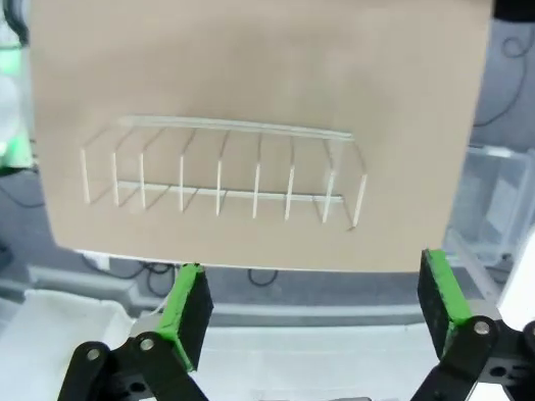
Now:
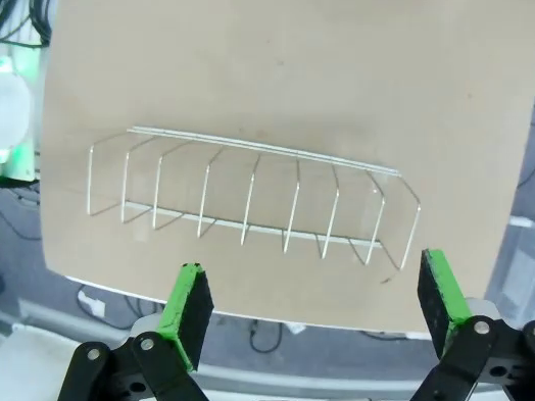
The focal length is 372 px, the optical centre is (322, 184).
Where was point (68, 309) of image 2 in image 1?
[75, 267]
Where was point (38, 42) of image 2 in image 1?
[17, 42]
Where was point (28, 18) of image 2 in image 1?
[3, 21]
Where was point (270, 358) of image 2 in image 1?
[268, 290]
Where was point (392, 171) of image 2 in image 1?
[346, 136]
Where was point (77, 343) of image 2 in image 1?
[87, 298]
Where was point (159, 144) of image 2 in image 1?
[141, 133]
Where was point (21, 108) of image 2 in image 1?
[12, 104]
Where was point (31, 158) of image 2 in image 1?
[27, 146]
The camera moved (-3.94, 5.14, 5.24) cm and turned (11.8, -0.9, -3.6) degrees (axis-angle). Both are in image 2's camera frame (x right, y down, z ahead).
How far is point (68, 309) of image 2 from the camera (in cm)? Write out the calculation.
In image 1: (75, 267)
Lens distortion: too large to triangulate
Depth ≈ 135.6 cm
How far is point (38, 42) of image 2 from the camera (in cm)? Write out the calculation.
In image 1: (17, 42)
Lens distortion: too large to triangulate
Depth ≈ 45.2 cm
